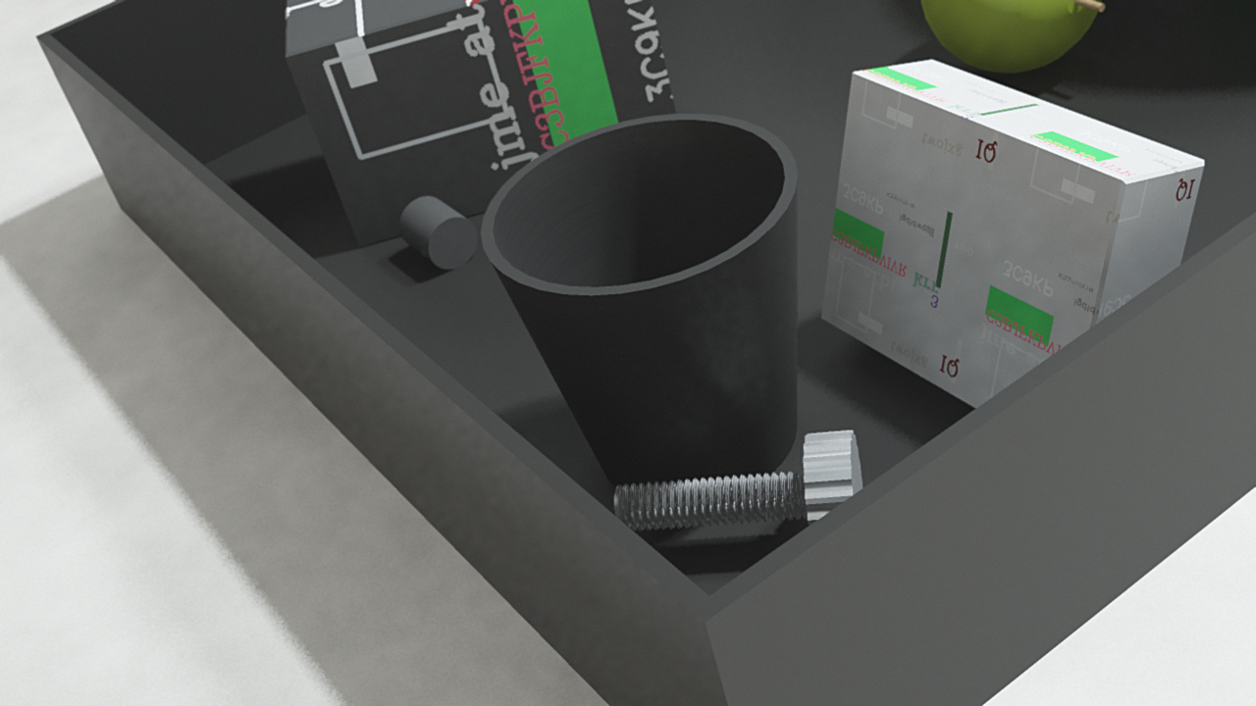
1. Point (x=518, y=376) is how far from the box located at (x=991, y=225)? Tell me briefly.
The box located at (x=991, y=225) and point (x=518, y=376) are 15.0 cm apart.
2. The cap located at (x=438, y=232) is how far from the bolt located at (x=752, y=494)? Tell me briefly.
The bolt located at (x=752, y=494) and the cap located at (x=438, y=232) are 17.5 cm apart.
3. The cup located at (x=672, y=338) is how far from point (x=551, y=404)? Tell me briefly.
Point (x=551, y=404) and the cup located at (x=672, y=338) are 9.6 cm apart.
